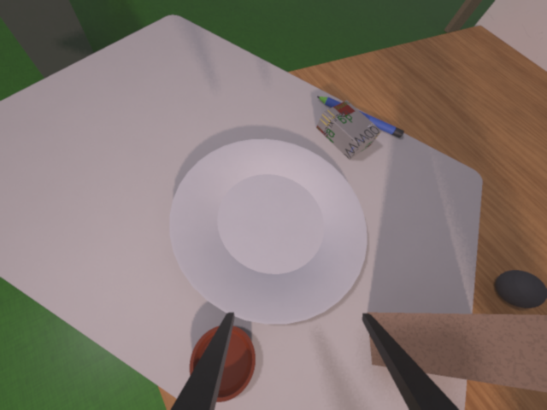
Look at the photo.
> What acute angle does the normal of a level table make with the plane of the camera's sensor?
About 61 degrees
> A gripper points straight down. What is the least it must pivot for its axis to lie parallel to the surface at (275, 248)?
About 90 degrees
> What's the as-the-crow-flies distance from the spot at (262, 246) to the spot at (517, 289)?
About 27.1cm
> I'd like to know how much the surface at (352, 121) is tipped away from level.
About 0 degrees
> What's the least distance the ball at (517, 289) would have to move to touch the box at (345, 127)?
About 21.5cm
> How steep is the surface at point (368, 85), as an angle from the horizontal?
About 0 degrees
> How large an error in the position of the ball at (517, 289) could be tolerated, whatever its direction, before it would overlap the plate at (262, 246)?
About 15.7cm
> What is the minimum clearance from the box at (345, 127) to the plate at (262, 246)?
About 4.3cm
